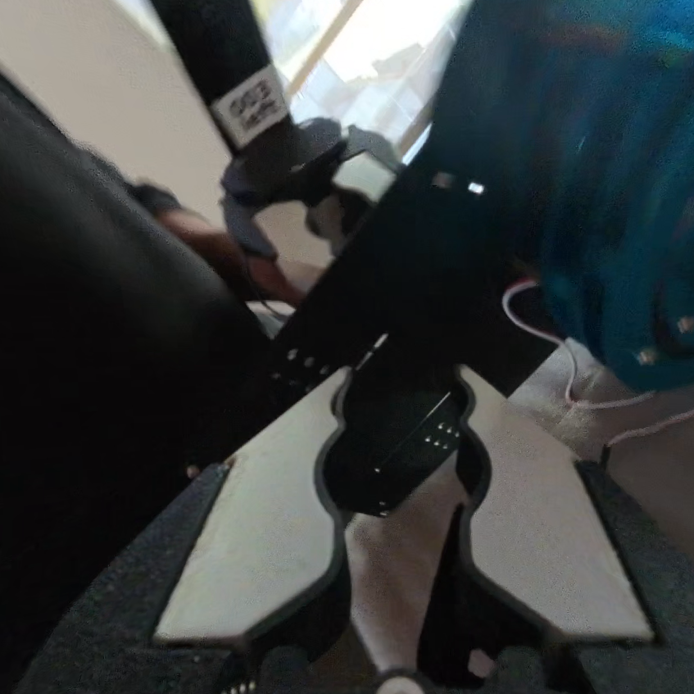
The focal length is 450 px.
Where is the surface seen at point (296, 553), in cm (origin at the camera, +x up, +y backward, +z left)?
(-3.4, -7.2, 0.8)

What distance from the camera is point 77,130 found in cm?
149.4

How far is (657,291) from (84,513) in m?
0.256

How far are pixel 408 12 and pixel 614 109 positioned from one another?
220.0cm

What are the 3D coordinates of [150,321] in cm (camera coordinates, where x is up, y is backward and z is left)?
(1.0, -26.4, 10.3)

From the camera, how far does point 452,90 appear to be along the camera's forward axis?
5.54 inches

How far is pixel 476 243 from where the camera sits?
0.560 ft

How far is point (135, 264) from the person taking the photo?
27.1cm

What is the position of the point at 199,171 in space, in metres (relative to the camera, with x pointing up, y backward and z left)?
(0.549, -1.662, 0.461)

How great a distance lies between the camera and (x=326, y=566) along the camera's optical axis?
6.8 centimetres

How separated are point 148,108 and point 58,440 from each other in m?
1.597

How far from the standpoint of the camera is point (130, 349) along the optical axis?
9.92 inches

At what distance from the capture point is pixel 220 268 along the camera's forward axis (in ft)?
1.241

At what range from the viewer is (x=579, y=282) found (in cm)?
12.4

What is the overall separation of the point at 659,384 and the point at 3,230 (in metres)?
0.279

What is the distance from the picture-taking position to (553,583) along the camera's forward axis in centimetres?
6.1
